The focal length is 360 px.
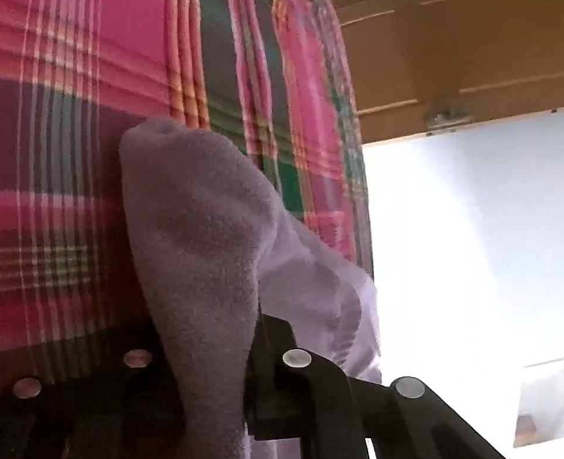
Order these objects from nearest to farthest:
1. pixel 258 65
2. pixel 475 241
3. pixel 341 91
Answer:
pixel 258 65 → pixel 341 91 → pixel 475 241

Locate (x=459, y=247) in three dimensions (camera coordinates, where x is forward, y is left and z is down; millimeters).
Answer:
(1465, -780, 94)

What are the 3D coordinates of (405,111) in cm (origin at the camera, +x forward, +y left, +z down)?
(136.4, -51.0, -45.6)

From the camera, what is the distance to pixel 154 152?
11.2 centimetres

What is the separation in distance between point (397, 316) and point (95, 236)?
5.347 feet

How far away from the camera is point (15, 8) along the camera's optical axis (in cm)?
7.4

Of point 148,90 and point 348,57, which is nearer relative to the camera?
point 148,90

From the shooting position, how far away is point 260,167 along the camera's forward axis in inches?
8.48

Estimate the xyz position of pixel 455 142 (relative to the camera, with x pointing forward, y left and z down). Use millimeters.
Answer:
(1469, -789, -360)

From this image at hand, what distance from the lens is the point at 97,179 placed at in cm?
10.7

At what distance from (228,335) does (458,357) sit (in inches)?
66.22

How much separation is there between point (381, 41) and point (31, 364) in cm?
172.0

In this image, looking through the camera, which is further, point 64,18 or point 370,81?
point 370,81

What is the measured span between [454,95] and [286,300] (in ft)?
4.631

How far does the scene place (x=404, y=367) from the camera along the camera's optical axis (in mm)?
1548

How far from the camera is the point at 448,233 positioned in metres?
1.488

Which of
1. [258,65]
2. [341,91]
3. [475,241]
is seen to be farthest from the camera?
[475,241]

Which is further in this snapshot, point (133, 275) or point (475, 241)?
point (475, 241)

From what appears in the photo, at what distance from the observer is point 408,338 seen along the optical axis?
5.081 feet

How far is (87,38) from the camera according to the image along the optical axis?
0.338 feet

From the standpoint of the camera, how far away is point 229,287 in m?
0.101

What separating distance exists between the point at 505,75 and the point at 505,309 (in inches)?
38.04

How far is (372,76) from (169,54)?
4.911 feet
